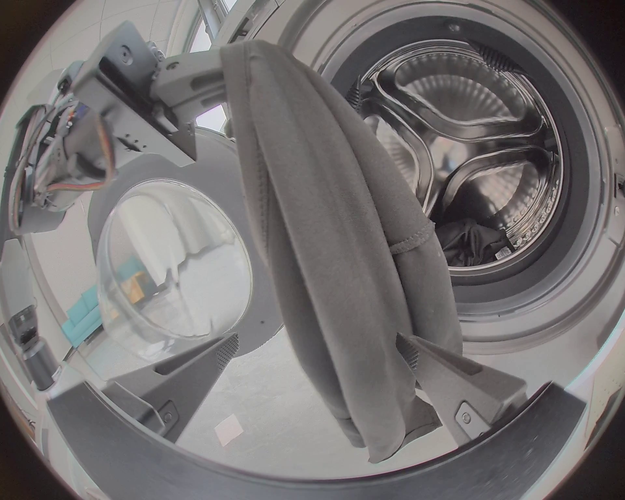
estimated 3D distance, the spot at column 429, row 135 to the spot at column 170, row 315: 64.8 cm.
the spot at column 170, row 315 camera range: 25.1 cm.
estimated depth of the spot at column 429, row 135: 27.8 cm.
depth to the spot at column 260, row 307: 27.2 cm.
